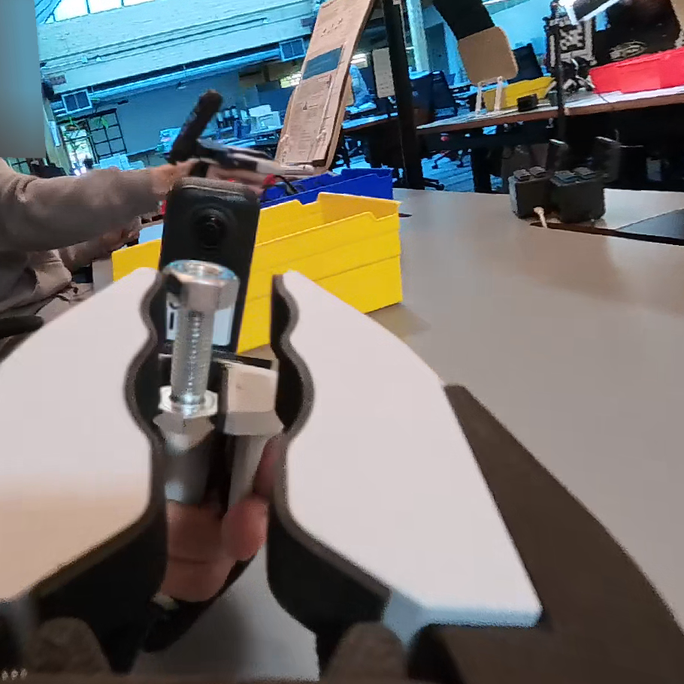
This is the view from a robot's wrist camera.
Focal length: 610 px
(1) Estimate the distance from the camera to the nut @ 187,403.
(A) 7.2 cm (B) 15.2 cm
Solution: B
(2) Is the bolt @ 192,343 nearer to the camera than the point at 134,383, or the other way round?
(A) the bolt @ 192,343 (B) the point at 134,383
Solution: B
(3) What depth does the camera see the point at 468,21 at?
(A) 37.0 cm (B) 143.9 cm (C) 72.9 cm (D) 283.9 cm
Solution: D
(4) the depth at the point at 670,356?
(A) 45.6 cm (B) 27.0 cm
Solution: A
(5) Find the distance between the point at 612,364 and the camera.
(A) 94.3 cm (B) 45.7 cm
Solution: B
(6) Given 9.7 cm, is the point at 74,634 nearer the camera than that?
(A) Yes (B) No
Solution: A
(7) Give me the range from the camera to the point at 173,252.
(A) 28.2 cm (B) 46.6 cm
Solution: A
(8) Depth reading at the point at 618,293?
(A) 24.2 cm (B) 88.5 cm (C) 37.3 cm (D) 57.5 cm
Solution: D
